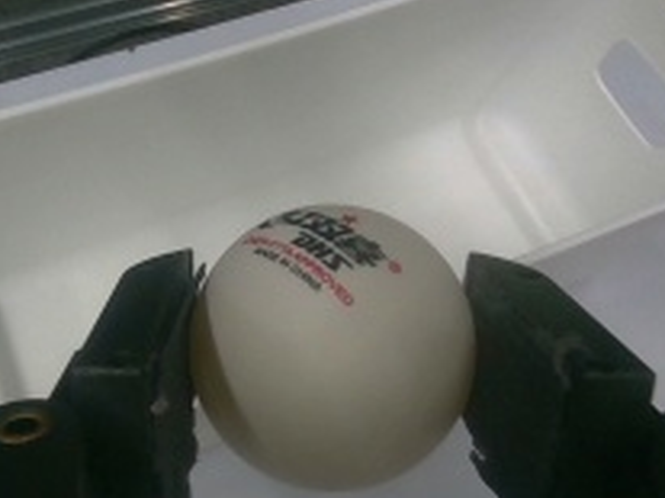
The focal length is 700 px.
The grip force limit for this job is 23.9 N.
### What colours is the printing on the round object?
The printing is in black and red.

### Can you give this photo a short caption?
A gripper holds a white table tennis ball above a pale plastic container.

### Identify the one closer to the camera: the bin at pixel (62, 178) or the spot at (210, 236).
bin at pixel (62, 178)

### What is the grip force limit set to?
The grip force limit is 23.9 N.

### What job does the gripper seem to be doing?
Picking up or placing a ball

